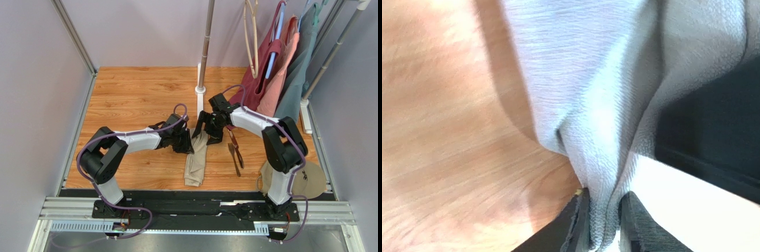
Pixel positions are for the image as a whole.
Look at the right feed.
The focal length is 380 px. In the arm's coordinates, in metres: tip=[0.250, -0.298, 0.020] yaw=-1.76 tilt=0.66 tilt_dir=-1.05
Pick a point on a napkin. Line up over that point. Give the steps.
Napkin: pixel (614, 71)
Spot straight below the gripper: (605, 199)
Error right in the picture ≈ 0.006 m
Error up in the picture ≈ 0.050 m
Picture right, in the arm's axes = (cos(yaw), sin(yaw)) = (cos(-1.76), sin(-1.76)) = (-0.188, -0.982)
Picture up, in the arm's axes = (-sin(yaw), cos(yaw)) = (0.982, -0.188)
Move = error right · picture right + error up · picture up = 0.006 · (-0.188, -0.982) + 0.050 · (0.982, -0.188) = (0.048, -0.015) m
Target = tip + move = (0.250, -0.298) + (0.048, -0.015) = (0.298, -0.313) m
Length of the move = √(0.048² + (-0.015)²) = 0.050 m
Lined up before moving (within 0.02 m)? 0.050 ≥ 0.02, so no
